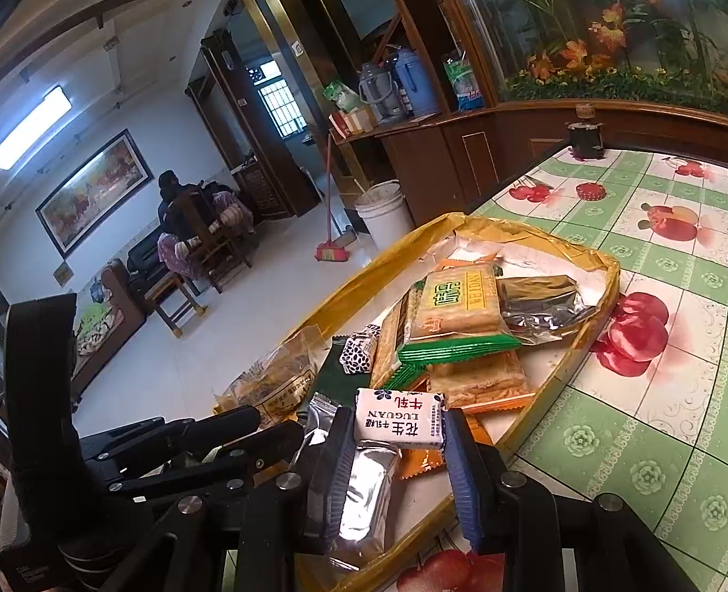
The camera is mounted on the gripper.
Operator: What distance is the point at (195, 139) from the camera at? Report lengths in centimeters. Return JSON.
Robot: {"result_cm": 403.1}
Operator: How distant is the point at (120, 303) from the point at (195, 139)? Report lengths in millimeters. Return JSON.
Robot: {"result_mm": 2466}
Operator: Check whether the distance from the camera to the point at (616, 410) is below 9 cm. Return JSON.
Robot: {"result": false}
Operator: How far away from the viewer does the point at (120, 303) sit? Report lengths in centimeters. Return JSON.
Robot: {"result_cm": 346.6}
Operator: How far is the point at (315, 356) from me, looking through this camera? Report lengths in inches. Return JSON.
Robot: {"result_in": 9.8}
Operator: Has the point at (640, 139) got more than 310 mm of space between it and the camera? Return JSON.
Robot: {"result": true}
